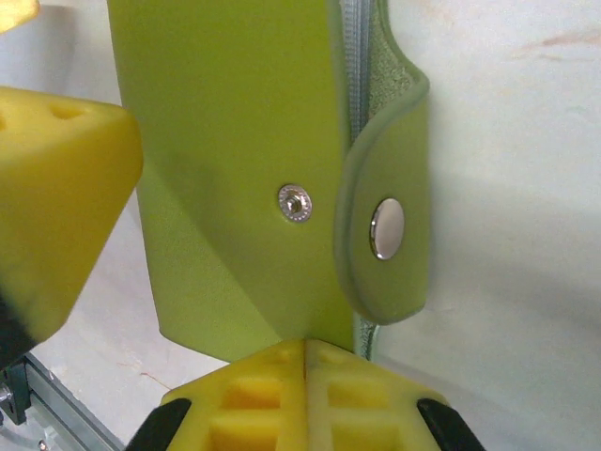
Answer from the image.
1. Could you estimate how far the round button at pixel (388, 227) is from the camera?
6.4 centimeters.
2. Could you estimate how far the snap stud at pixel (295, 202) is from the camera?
8.1 centimeters.
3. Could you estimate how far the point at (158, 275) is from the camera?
11.5 centimeters.
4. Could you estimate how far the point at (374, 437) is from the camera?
6.0 centimeters.
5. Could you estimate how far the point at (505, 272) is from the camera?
7.6 centimeters.
